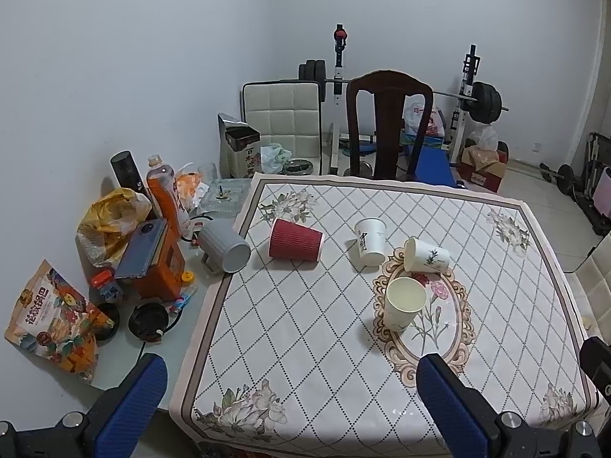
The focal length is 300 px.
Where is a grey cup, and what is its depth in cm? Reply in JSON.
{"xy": [222, 251], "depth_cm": 61.2}
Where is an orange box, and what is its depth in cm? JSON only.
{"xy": [152, 268], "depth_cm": 53.7}
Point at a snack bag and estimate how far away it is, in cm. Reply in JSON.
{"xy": [54, 321], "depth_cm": 42.8}
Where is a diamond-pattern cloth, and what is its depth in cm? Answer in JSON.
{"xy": [288, 351], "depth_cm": 53.3}
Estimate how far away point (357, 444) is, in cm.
42.8
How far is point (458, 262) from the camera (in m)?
0.642
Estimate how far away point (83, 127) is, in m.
0.486
